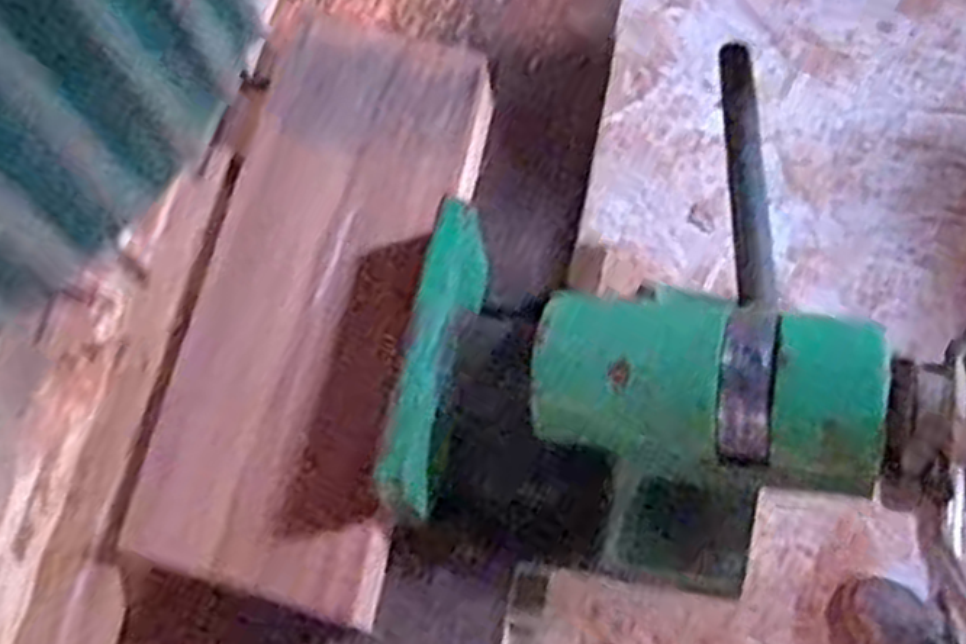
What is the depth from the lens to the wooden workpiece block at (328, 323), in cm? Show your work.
Edge pixels: (417, 40), (246, 595)
Physical size across the view ~ 25.5 cm
Apparent size = sqrt((417 - 246)**2 + (595 - 40)**2) = 581 px
Focal length ~ 1110 px
Distance = focal length * physical size / apparent size = 1110 * 25.5 / 581 = 48.7 cm
